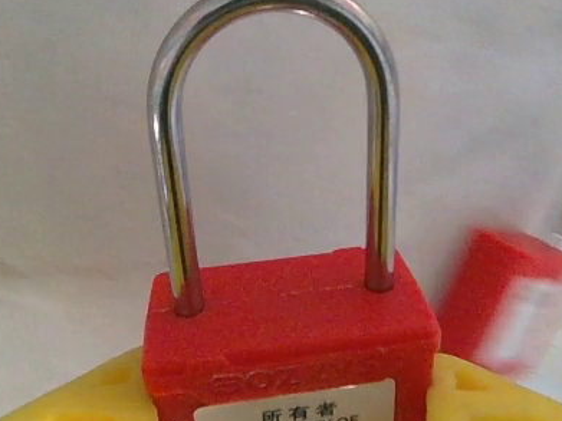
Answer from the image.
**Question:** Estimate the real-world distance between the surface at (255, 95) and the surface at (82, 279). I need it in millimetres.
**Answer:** 48

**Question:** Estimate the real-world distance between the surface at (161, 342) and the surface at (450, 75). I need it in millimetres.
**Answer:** 99

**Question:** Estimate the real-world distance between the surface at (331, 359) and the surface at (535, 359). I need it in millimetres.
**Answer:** 218

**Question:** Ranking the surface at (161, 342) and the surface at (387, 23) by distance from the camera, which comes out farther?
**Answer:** surface at (387, 23)

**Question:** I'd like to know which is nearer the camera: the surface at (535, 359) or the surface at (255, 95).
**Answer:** surface at (255, 95)

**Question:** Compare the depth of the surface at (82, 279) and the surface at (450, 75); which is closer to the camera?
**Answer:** surface at (82, 279)

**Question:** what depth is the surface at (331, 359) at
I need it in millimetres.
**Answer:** 75

